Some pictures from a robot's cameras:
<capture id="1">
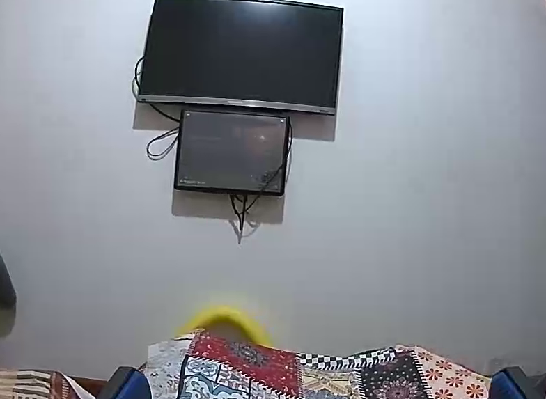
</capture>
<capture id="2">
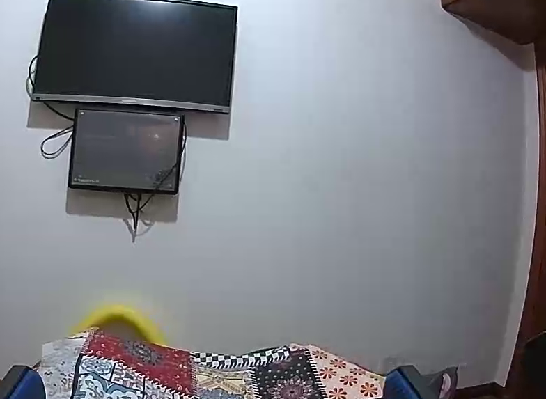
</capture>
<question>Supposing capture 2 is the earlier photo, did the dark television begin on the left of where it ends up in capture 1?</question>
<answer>Yes</answer>
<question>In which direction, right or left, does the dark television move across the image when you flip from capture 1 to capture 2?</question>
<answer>Left</answer>
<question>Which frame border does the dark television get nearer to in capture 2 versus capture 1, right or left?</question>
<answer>Left</answer>
